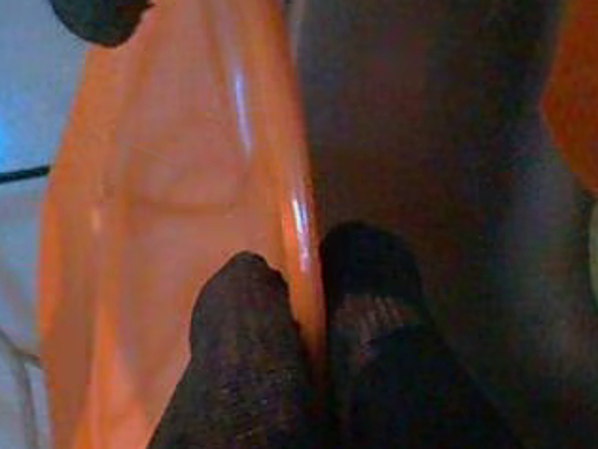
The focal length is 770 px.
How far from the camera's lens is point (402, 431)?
64 mm

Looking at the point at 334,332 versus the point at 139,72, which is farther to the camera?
the point at 139,72

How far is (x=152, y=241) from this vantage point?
0.656 ft

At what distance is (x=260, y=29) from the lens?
102mm

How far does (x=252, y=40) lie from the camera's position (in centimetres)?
10.3

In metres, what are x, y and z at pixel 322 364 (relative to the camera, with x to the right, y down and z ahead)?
(0.002, 0.014, 0.079)

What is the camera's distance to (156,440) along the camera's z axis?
2.68 inches

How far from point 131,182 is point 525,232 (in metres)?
0.283

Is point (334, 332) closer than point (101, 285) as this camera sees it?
Yes

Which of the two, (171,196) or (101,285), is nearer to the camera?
(171,196)

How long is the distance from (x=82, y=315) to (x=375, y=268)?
0.193m

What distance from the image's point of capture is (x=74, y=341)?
26.5 cm

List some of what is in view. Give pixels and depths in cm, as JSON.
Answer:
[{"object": "orange plate", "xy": [178, 158], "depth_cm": 18.0}]

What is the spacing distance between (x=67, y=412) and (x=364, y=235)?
0.211 metres

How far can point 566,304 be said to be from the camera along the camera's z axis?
1.347 ft

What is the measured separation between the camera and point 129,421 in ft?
0.728

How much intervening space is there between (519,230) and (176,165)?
29.8 cm

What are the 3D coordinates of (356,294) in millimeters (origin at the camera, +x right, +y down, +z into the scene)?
(6, 7, 80)
